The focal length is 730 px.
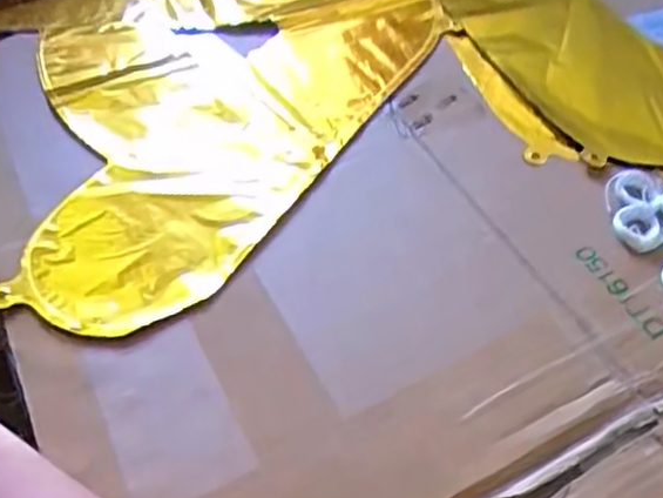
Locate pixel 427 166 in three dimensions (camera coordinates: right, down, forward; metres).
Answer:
(0.059, -0.051, 0.442)

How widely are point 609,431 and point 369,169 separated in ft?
0.658

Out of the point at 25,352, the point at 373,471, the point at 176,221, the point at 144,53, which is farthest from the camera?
the point at 144,53

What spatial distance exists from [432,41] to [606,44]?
13.6cm

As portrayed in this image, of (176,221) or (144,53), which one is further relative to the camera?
(144,53)

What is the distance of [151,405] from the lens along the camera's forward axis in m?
0.338

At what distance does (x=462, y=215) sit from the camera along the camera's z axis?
1.370ft

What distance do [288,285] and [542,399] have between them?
138mm

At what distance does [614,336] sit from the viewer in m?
0.361

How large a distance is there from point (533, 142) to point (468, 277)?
12.9 cm

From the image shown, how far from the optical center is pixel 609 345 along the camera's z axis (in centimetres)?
35.7

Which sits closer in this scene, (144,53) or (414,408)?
(414,408)

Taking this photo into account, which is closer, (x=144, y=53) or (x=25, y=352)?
(x=25, y=352)

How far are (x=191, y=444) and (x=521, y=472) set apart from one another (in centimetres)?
14.4

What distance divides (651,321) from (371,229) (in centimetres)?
15.5

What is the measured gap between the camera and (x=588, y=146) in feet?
1.510

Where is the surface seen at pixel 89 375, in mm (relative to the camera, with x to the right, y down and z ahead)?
(-111, 58, 348)

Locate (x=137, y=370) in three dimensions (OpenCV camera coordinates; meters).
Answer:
(-0.090, 0.056, 0.351)

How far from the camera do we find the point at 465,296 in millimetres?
376

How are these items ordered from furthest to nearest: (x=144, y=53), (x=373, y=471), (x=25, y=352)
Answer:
(x=144, y=53) > (x=25, y=352) > (x=373, y=471)

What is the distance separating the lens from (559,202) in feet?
1.402

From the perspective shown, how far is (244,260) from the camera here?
0.391 metres

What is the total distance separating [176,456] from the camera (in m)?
0.325
